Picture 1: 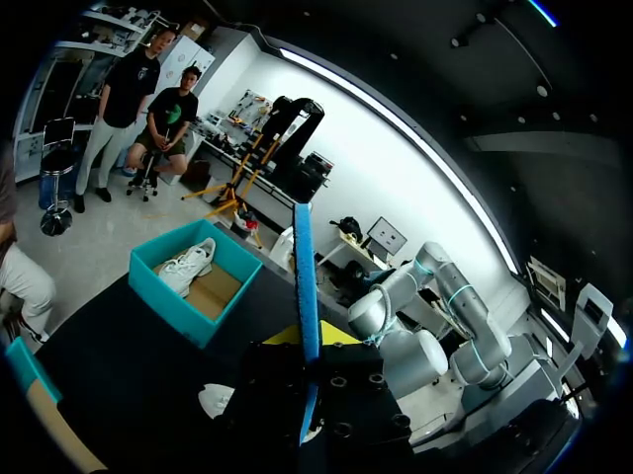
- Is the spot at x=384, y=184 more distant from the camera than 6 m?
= no
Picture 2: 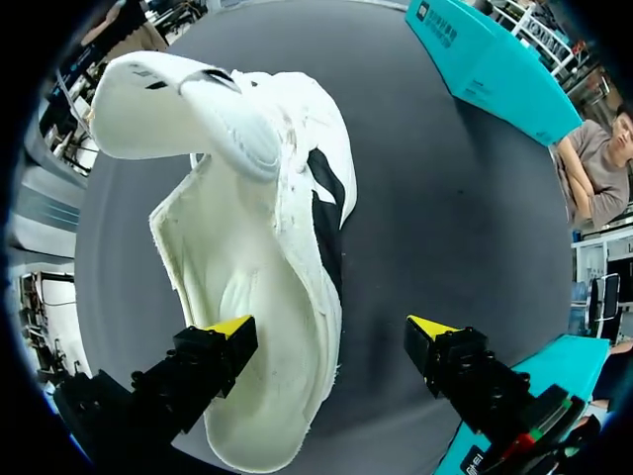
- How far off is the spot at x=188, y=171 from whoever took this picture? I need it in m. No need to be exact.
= 0.2
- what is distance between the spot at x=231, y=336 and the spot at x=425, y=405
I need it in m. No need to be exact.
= 0.2
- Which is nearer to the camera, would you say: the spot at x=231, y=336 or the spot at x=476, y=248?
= spot at x=231, y=336
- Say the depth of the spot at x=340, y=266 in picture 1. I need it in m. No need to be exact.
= 3.5
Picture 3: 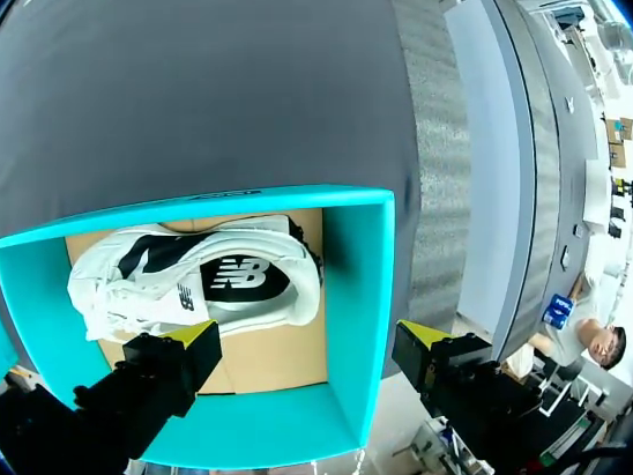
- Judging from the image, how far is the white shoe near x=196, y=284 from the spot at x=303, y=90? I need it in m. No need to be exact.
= 0.2
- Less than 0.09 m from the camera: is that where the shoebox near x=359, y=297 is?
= no
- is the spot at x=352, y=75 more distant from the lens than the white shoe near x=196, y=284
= yes
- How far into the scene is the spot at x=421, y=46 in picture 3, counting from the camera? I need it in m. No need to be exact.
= 0.3
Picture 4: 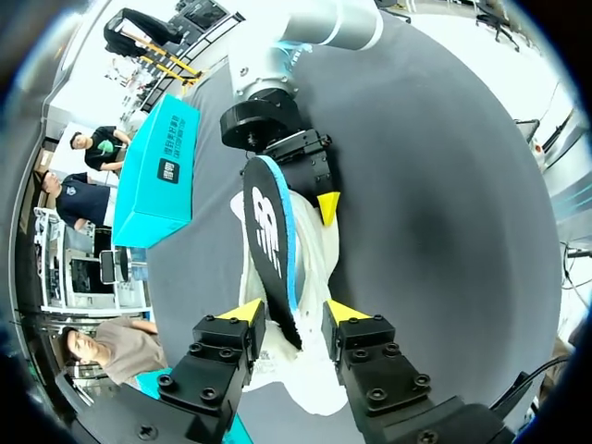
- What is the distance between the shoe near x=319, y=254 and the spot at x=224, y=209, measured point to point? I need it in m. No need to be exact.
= 0.2
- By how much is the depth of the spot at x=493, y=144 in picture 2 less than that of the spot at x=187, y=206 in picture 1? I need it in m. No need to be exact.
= 2.1
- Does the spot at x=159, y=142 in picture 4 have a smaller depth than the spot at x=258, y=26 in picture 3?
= no
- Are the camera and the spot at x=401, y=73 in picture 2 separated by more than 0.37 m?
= no
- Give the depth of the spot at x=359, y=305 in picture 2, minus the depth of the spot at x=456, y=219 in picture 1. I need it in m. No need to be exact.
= -2.8
